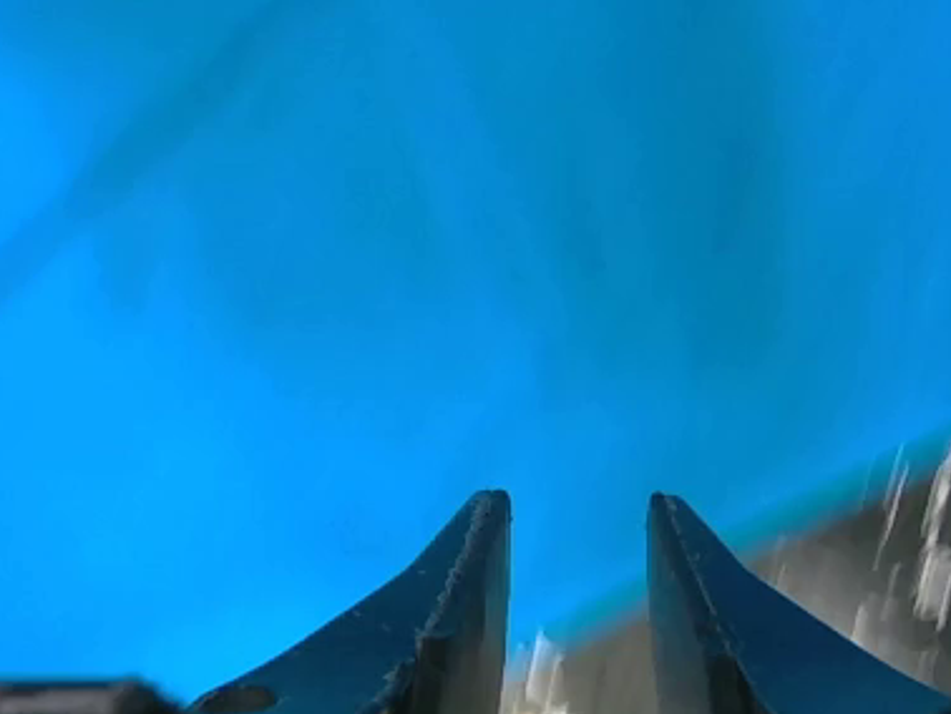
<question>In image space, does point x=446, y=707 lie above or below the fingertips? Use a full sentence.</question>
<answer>In the photo, point x=446, y=707 is below the fingertips.</answer>
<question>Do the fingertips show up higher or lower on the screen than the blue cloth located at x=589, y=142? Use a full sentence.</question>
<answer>In the photo, the fingertips appear lower than the blue cloth located at x=589, y=142.</answer>
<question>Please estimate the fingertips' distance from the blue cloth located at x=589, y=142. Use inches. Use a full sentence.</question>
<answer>The blue cloth located at x=589, y=142 is located 2.3 in from the end effector's fingertips.</answer>
